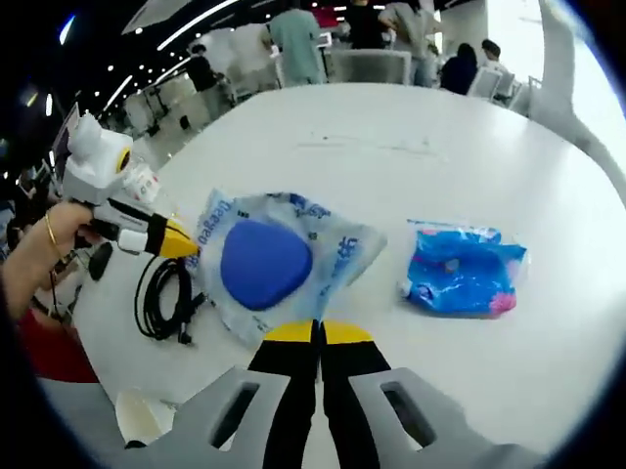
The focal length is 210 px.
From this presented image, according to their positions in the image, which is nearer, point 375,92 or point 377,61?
point 375,92

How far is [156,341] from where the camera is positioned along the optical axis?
0.17 m

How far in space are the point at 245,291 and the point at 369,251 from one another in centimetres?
11.1

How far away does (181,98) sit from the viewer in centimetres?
285.6

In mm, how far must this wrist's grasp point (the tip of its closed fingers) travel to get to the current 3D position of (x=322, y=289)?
20

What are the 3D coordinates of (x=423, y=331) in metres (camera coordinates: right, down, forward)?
(0.092, 0.088, 0.148)

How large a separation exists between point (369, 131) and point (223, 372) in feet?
1.49

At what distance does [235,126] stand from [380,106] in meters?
0.44

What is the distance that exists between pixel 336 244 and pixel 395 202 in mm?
151

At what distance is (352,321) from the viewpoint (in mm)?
167

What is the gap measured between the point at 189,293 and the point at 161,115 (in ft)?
16.62

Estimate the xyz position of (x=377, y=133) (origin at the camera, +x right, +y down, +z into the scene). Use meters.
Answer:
(0.120, -0.196, 0.372)

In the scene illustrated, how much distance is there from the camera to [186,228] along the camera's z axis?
11.10 inches

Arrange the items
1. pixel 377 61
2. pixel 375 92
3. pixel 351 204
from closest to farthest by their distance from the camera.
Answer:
pixel 351 204 → pixel 375 92 → pixel 377 61

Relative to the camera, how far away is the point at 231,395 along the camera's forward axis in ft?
0.15

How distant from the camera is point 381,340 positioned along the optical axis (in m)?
0.15

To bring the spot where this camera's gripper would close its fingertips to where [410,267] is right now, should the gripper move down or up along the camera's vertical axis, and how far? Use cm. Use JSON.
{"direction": "up", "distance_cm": 2.5}

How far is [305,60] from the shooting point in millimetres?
1357

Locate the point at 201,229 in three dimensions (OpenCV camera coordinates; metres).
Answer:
(-0.138, -0.002, 0.218)

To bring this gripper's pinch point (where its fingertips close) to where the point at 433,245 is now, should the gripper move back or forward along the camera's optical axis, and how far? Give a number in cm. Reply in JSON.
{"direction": "forward", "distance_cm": 2.4}

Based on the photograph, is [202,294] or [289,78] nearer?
[202,294]

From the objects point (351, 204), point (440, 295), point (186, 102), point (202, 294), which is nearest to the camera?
point (440, 295)

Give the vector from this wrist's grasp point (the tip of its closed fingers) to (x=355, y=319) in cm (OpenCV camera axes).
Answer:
(2.2, 2.2, 4.0)

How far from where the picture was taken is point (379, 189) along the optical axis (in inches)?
10.49

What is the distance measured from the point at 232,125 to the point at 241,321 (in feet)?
2.05

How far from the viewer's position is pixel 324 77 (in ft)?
5.20
